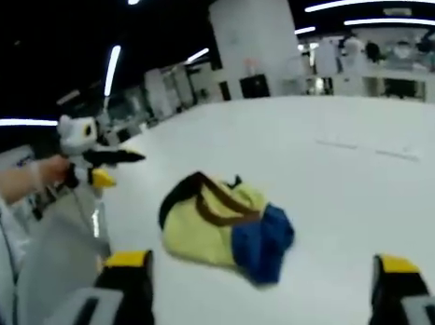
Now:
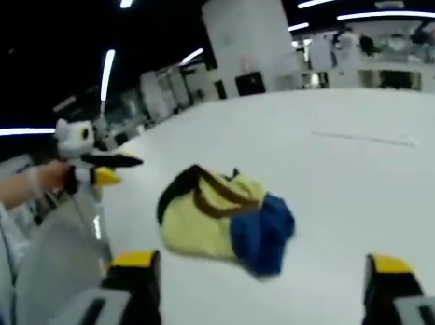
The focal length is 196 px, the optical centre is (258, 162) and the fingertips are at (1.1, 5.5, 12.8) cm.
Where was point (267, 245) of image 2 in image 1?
[267, 255]
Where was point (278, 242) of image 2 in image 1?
[278, 252]
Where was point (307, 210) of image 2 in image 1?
[307, 221]
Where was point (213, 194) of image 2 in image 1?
[215, 202]
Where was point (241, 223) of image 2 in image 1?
[242, 233]
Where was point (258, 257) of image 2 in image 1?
[258, 267]
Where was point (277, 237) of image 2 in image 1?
[277, 248]
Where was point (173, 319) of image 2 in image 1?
[170, 323]
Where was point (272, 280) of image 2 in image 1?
[269, 289]
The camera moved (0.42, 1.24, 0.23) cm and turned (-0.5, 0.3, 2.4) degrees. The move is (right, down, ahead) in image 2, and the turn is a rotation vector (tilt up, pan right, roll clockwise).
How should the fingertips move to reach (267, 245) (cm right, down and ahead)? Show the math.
Same point in image 1: (267, 255)
Lens distortion: small
Without the rotation = (267, 255) rotated by (0.5, -0.3, -2.4) degrees = (270, 252)
Shift in y = 252 - 245 = 7 px, too small to triangulate
Estimated depth ≈ 22.5 cm
Right of the camera ≈ 1.1 cm
Down from the camera ≈ 10.2 cm
Offset = (right, down, depth) - fingertips = (1.1, 10.2, 22.5) - (1.1, 5.5, 12.8) = (0.0, 4.7, 9.7) cm
Between the fingers? no
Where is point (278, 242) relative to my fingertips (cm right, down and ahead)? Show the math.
Same point in image 1: (278, 252)
Lens distortion: small
Without the rotation = (278, 252) rotated by (0.5, -0.3, -2.4) degrees = (281, 249)
Shift in y = 249 - 242 = 7 px, too small to triangulate
Estimated depth ≈ 23.1 cm
Right of the camera ≈ 2.5 cm
Down from the camera ≈ 10.1 cm
Offset = (right, down, depth) - fingertips = (2.5, 10.1, 23.1) - (1.1, 5.5, 12.8) = (1.4, 4.6, 10.3) cm
Between the fingers? no
